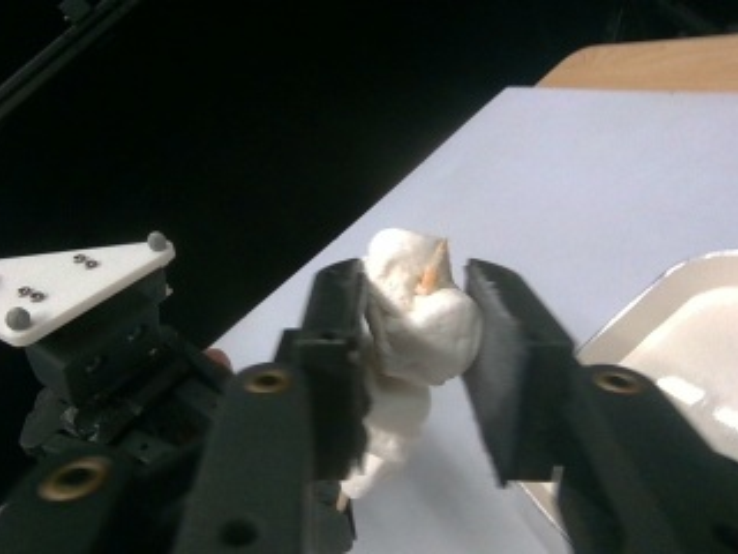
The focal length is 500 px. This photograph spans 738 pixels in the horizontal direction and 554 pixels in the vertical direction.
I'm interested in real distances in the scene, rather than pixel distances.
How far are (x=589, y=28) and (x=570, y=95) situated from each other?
0.91 m

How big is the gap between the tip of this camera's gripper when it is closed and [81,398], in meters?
0.13

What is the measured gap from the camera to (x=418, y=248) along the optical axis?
10.0 cm

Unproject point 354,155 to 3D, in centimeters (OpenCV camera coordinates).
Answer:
(-3.2, -25.9, 107.3)

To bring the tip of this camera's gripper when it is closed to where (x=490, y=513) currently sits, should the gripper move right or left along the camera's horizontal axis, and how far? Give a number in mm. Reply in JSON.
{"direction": "right", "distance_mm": 49}

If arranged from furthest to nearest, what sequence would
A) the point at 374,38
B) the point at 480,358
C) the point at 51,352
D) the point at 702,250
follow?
the point at 374,38, the point at 702,250, the point at 51,352, the point at 480,358

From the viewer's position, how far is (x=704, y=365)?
22.2 cm

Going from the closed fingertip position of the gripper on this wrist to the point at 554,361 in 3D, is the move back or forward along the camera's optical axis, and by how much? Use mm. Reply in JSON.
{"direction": "back", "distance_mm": 38}

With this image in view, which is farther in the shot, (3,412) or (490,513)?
(3,412)

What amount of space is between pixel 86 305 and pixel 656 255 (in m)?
0.28

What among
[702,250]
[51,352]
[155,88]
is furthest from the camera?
[155,88]

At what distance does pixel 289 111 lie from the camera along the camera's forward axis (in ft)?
3.27

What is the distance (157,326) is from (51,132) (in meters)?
0.91

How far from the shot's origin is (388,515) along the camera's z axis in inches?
10.37

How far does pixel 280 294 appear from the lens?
1.691ft

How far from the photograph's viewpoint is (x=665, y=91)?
16.17 inches

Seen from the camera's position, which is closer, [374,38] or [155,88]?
[155,88]

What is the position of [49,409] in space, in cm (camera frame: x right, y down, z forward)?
(-12.3, 5.1, 19.1)

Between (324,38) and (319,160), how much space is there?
0.773 ft

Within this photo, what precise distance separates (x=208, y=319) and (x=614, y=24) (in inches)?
46.48

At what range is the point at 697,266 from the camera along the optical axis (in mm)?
242

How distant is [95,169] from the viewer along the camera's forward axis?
935 millimetres

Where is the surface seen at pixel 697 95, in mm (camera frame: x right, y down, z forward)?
(233, -129, 356)

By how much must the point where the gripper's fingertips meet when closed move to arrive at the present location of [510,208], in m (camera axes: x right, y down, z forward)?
(0.102, -0.059, 0.278)

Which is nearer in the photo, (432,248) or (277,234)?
(432,248)

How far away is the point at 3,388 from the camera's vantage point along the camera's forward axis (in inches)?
40.37

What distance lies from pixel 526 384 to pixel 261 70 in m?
1.00
